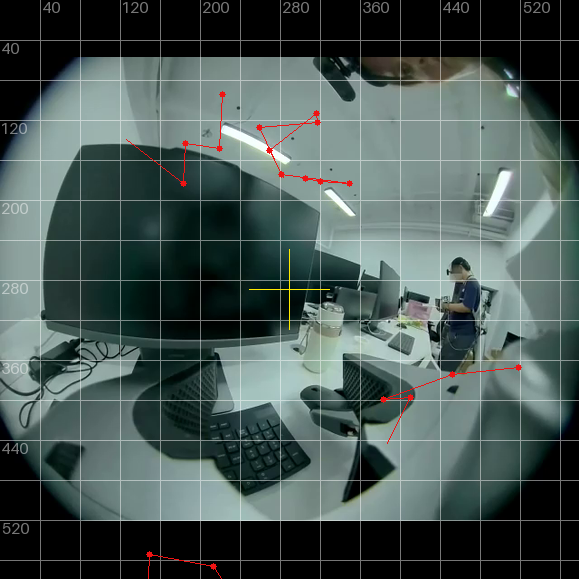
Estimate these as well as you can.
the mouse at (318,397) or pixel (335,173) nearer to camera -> The mouse at (318,397) is the nearer one.
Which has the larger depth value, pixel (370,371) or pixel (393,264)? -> Pixel (393,264), by depth.
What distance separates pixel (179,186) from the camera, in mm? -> Roughly 144 mm.
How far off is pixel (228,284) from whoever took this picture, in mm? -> 217 mm or so.
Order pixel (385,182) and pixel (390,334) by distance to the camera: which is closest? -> Should be pixel (390,334).
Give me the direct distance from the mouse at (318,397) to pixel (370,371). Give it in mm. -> Approximately 210 mm.
